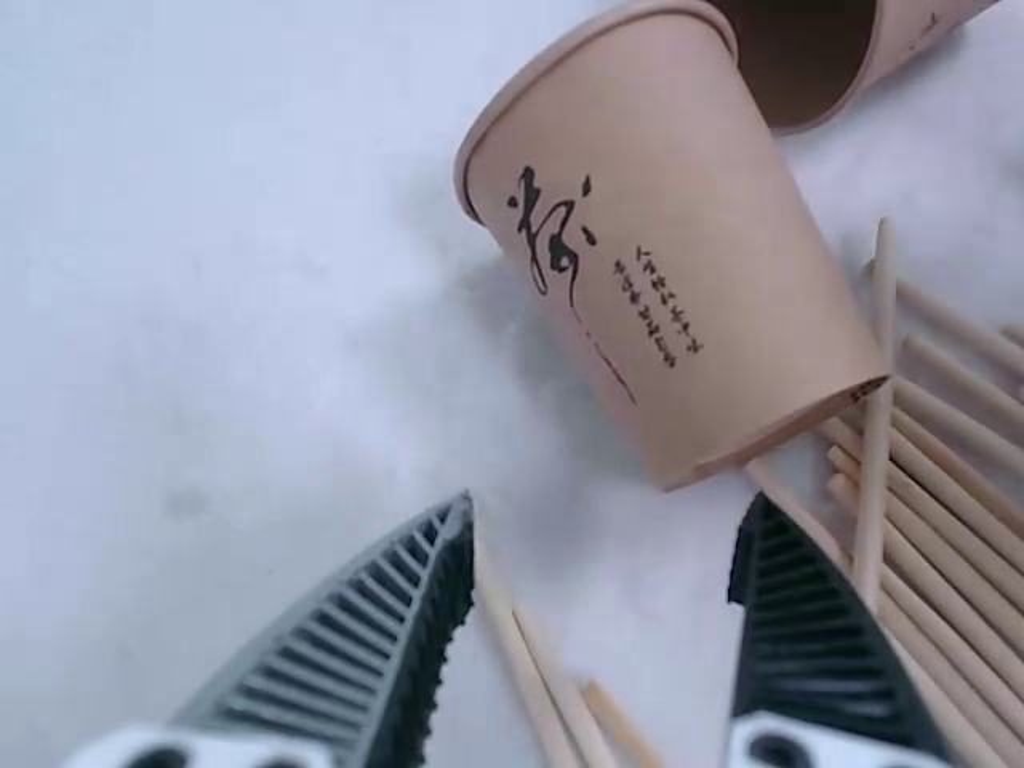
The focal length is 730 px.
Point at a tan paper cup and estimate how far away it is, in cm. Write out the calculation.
Pixel: (628, 176)
Endpoints: (542, 303), (791, 179)
Size in the image = √((791 − 542)² + (303 − 179)²) = 278 px
Real size ≈ 5.3 cm
Depth = focal length × real size ÷ size in the image = 730 × 5.3 ÷ 278 = 13.9 cm
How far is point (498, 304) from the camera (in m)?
0.185
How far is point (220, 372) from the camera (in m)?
0.186
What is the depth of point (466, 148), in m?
0.147
